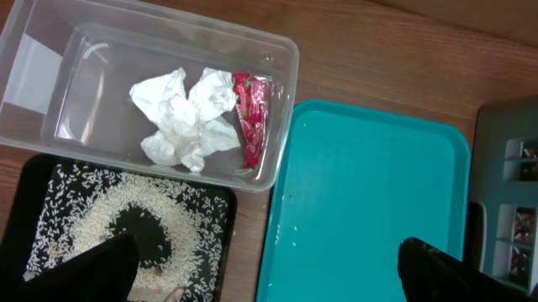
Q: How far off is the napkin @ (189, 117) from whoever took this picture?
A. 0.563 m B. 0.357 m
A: B
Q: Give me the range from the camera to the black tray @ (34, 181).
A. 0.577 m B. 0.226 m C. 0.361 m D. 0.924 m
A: C
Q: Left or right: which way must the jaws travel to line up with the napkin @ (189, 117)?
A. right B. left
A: B
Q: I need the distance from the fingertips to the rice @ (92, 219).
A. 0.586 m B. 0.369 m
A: B
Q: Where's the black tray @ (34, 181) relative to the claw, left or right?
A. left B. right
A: A
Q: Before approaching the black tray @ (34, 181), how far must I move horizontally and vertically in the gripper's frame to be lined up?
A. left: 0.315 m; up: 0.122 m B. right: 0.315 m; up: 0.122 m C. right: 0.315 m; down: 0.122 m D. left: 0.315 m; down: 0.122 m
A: D
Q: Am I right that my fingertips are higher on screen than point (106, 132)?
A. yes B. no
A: B
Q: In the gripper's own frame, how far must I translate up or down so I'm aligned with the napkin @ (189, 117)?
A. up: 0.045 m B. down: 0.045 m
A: B
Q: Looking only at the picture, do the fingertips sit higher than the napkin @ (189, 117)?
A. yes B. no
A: B
